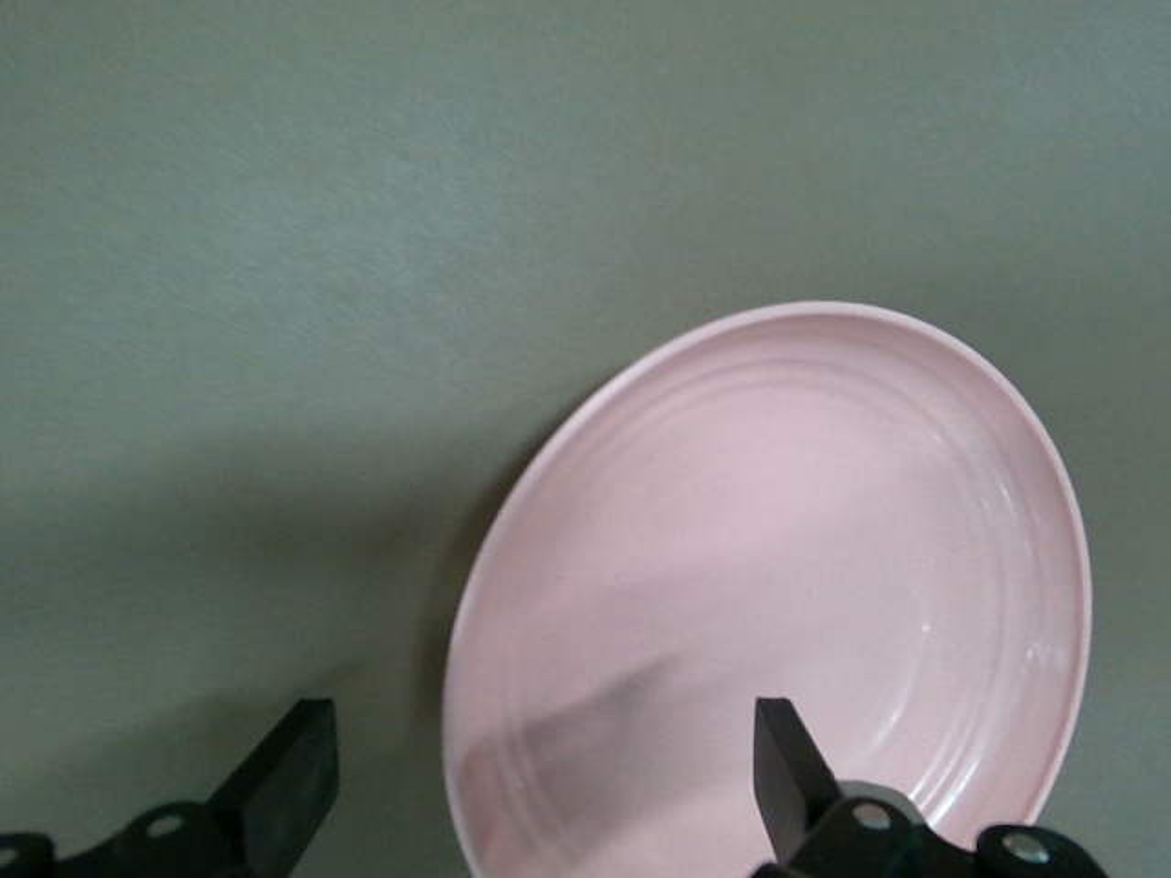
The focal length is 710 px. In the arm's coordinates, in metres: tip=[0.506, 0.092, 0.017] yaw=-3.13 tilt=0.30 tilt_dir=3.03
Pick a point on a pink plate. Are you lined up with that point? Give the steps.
Pink plate: at (811, 507)
Where the gripper would land: (530, 683)
Offset right in the picture ≈ 0.085 m
Offset up in the picture ≈ 0.037 m
Picture right, in the arm's axes = (cos(yaw), sin(yaw)) = (cos(-3.13), sin(-3.13)) = (-1.000, -0.012)
Picture up, in the arm's axes = (-sin(yaw), cos(yaw)) = (0.012, -1.000)
Move = offset right * picture right + offset up * picture up = 0.085 * (-1.000, -0.012) + 0.037 * (0.012, -1.000) = (-0.085, -0.038) m
Target = tip + move = (0.506, 0.092) + (-0.085, -0.038) = (0.421, 0.054) m
Length of the move = sqrt((-0.085)^2 + (-0.038)^2) = 0.093 m
Lined up (within 0.02 m)? 0.093 >= 0.02, so no
